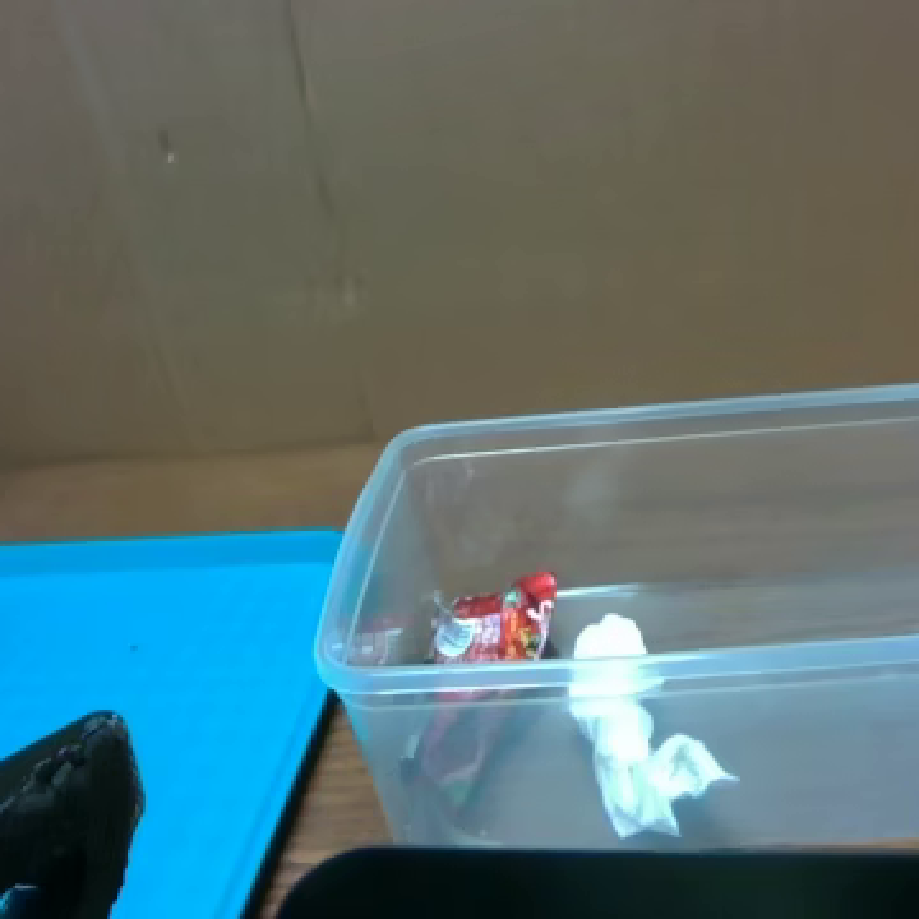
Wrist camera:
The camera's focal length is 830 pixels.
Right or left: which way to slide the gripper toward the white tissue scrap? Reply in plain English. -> Right, that's it.
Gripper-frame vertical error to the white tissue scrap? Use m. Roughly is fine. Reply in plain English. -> Roughly 0.14 meters down.
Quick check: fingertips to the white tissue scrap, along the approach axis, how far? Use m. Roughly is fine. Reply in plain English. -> About 0.14 meters along the axis.
